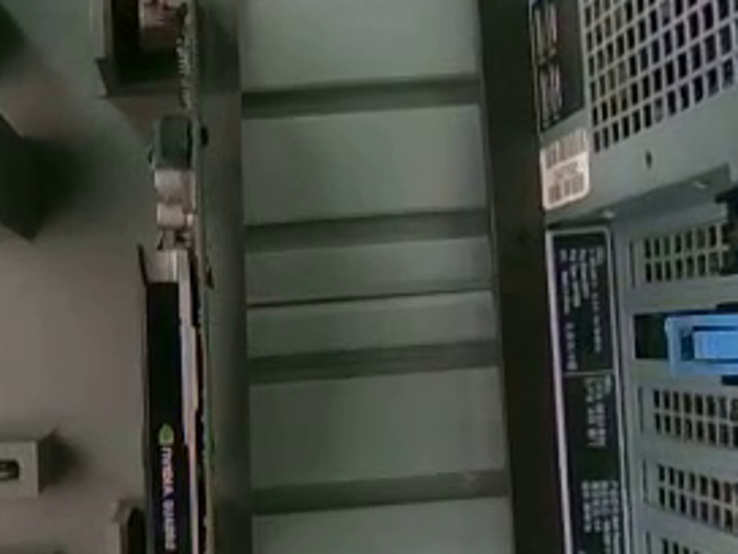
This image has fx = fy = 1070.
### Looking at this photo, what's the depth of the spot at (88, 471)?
12.1 inches

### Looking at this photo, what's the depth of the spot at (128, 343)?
12.3 inches

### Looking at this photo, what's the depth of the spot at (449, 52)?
13.2 inches

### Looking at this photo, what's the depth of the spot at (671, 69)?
9.3 inches

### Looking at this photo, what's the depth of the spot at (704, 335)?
8.0 inches

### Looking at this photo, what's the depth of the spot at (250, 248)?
12.7 inches

